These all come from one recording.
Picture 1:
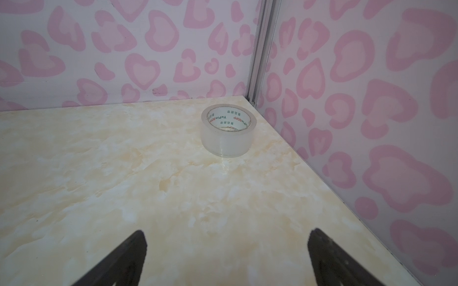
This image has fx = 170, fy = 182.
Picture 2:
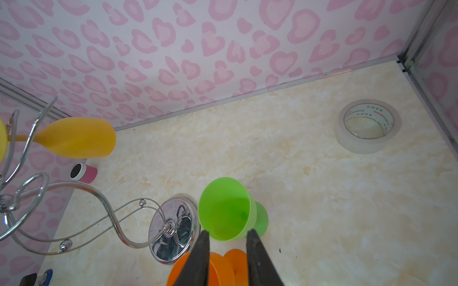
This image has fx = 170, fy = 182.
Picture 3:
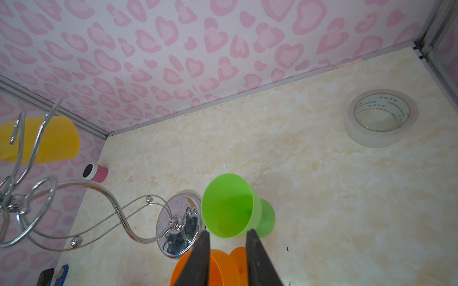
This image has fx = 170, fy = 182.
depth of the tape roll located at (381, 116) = 35.1 cm
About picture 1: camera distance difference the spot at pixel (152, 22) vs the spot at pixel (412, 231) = 11.4 cm
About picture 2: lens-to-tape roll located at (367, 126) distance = 37.1 cm
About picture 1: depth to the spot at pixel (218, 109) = 32.3 cm
